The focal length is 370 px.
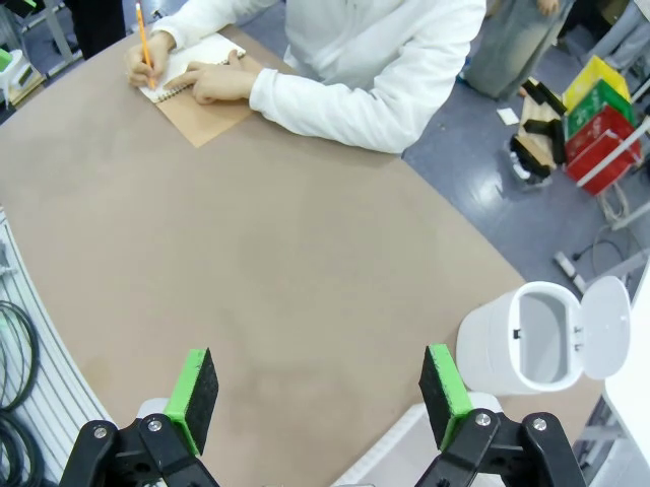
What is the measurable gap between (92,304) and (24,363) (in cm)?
29.2

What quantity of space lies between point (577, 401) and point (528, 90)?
7.400 feet

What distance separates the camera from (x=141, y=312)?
1.499 feet

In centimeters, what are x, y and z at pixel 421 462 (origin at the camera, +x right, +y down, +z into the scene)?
(13.1, 28.6, 43.1)

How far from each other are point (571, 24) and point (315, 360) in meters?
4.103

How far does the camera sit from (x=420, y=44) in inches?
19.95

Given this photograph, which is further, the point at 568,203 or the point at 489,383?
the point at 568,203

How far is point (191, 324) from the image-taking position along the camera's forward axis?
462 millimetres

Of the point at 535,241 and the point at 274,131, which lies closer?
the point at 274,131

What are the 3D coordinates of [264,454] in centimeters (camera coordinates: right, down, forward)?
(-7.6, 25.7, 41.4)

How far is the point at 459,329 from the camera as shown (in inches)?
19.61

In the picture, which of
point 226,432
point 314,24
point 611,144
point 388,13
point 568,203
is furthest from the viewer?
point 568,203

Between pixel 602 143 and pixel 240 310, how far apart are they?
206.0 centimetres

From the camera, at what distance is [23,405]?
0.489 m

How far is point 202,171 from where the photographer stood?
545 millimetres

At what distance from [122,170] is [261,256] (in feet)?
0.912

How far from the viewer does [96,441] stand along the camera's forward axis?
0.073 m

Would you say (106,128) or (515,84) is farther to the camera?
(515,84)

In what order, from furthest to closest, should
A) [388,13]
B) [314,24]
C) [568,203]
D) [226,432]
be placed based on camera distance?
[568,203] > [314,24] > [388,13] > [226,432]

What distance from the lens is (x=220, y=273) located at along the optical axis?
493mm

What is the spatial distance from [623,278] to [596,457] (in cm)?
102.4

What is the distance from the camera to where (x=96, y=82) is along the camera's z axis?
23.40 inches

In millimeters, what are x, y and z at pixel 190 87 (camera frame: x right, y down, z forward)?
(-247, -300, 603)
